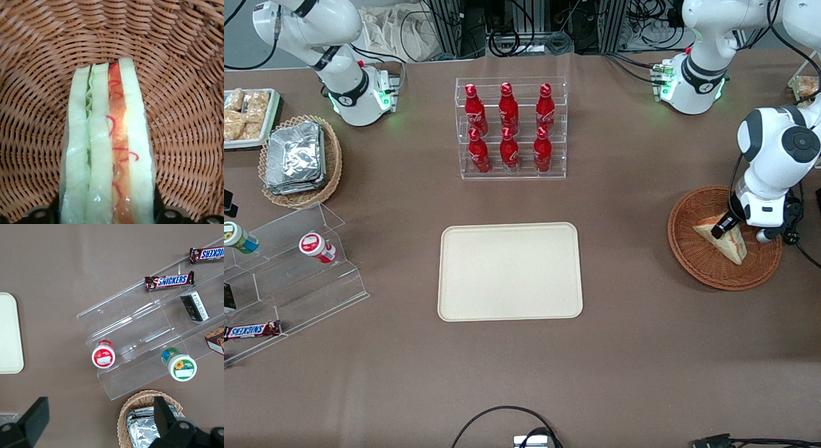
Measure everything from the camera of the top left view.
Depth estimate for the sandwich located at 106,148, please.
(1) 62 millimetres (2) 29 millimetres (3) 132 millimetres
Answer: 3
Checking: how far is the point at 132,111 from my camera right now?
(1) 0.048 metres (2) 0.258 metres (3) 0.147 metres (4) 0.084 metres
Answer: 3
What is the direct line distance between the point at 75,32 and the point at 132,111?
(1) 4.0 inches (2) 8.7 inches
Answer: 1
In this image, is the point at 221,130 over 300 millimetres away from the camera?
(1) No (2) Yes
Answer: 1
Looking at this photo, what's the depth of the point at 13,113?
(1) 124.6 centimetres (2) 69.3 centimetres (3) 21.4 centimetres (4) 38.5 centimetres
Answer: 3
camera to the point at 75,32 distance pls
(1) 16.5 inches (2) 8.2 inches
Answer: 2
